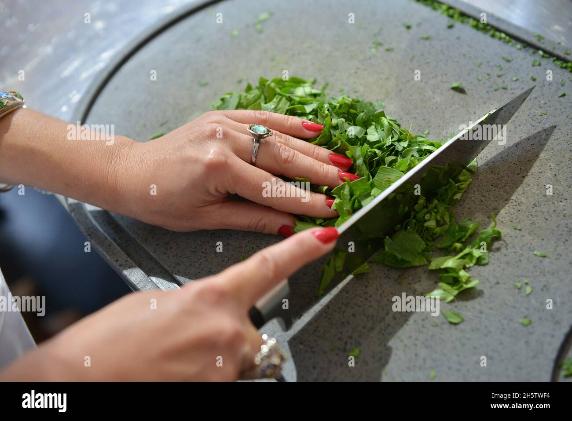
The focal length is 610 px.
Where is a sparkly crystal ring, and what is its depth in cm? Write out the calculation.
Position in the image: (267, 361)
Endpoints: (257, 378), (277, 341)
Size in pixels = √((277 - 257)² + (378 - 341)²) = 42 px
Real size ≈ 2.3 cm
Depth = focal length · real size / size in pixels = 610 · 2.3 / 42 = 33.4 cm
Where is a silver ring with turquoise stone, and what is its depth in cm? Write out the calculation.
Position in the image: (257, 137)
Endpoints: (252, 164), (261, 124)
Size in pixels = √((261 - 252)² + (164 - 124)²) = 41 px
Real size ≈ 2.8 cm
Depth = focal length · real size / size in pixels = 610 · 2.8 / 41 = 41.7 cm
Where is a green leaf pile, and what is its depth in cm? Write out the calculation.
Position in the image: (379, 173)
Endpoints: (260, 79), (478, 281)
Size in pixels = √((478 - 260)² + (281 - 79)²) = 297 px
Real size ≈ 19.6 cm
Depth = focal length · real size / size in pixels = 610 · 19.6 / 297 = 40.3 cm
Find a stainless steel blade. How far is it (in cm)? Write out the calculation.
Position in the image: (444, 156)
Endpoints: (339, 232), (533, 88)
Size in pixels = √((533 - 339)² + (232 - 88)²) = 242 px
Real size ≈ 16.2 cm
Depth = focal length · real size / size in pixels = 610 · 16.2 / 242 = 40.8 cm
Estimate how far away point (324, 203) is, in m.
0.399
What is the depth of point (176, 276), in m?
0.418
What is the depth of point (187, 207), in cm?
41.1
